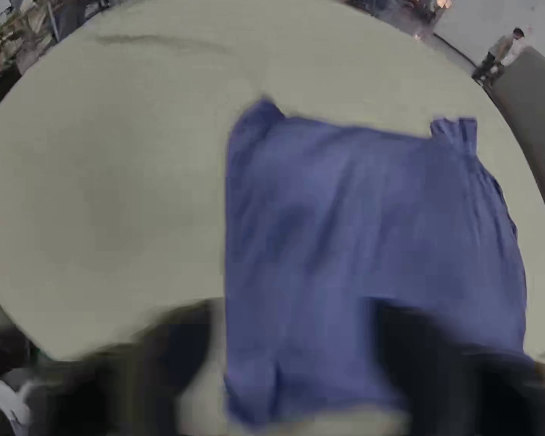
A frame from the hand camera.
Estimate how far from the lens the spot at (290, 272) is. [metres] Reply in plain English. Answer: Along the camera's viewing axis, the spot at (290, 272) is 0.203 metres out.
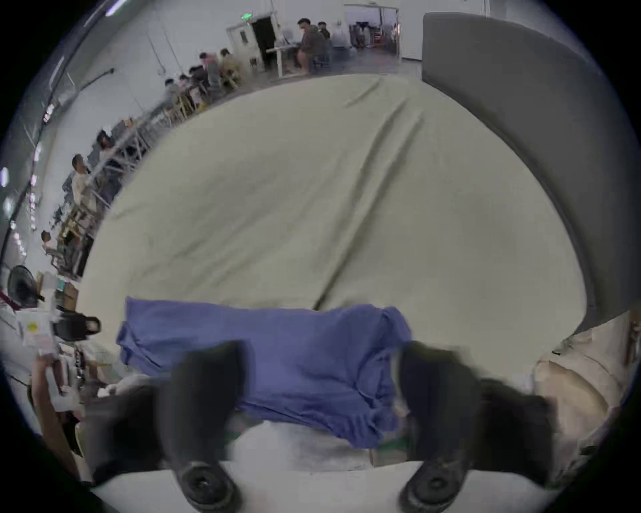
Estimate how far from the lens the spot at (345, 134) is. [metres] Reply in plain English. Answer: Along the camera's viewing axis, the spot at (345, 134) is 0.424 metres out.
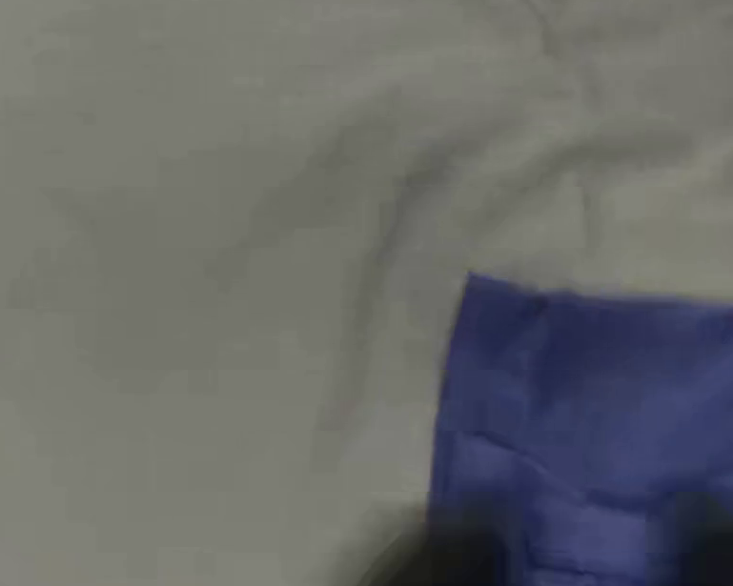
Estimate how far from the lens the spot at (680, 467) is. [metres] Reply in plain English. Answer: Along the camera's viewing axis, the spot at (680, 467) is 0.186 metres out.
